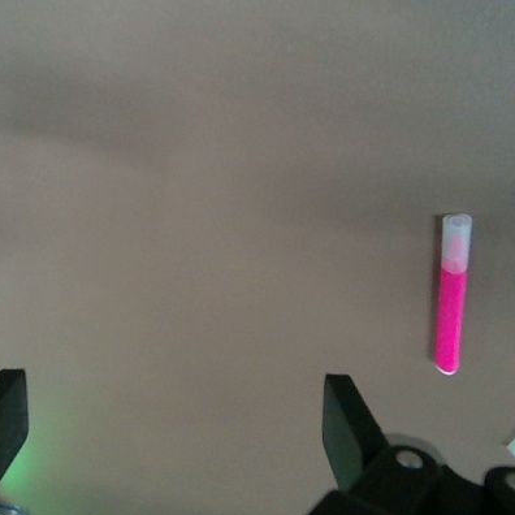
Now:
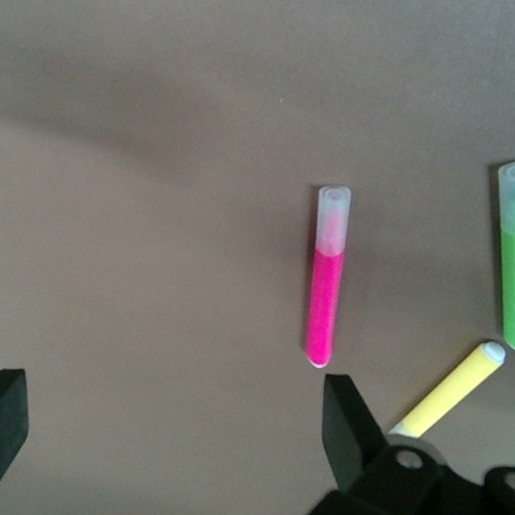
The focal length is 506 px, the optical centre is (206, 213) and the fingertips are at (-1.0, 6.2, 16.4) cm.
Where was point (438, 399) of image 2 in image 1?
out of view
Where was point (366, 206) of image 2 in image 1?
[484, 228]
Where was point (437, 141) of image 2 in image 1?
out of view
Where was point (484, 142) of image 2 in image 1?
out of view
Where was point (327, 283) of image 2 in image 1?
[454, 298]
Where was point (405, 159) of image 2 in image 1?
out of view
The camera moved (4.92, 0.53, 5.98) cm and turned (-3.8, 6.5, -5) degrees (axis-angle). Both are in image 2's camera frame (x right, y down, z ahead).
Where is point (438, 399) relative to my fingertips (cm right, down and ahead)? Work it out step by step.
Same point in image 1: out of view, so can't triangulate
Estimated depth ≈ 33.7 cm
Right of the camera ≈ 15.6 cm
Down from the camera ≈ 12.5 cm
From the fingertips = (right, down, depth) − fingertips = (15.6, 12.5, 33.7) − (-1.0, 6.2, 16.4) = (16.6, 6.3, 17.3) cm
Would the fingertips close on that exact spot? no
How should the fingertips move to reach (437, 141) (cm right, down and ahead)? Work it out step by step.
Same point in image 1: out of view, so can't triangulate
Estimated depth ≈ 23.0 cm
Right of the camera = (x − centre x) × depth ÷ focal length = (437 − 206) × 23.0 ÷ 506 = 10.5 cm
Down from the camera = (y − centre y) × depth ÷ focal length = (141 − 213) × 23.0 ÷ 506 = -3.3 cm
From the fingertips = (right, down, depth) − fingertips = (10.5, -3.3, 23.0) − (-1.0, 6.2, 16.4) = (11.5, -9.5, 6.6) cm
Would the fingertips close on that exact spot? no
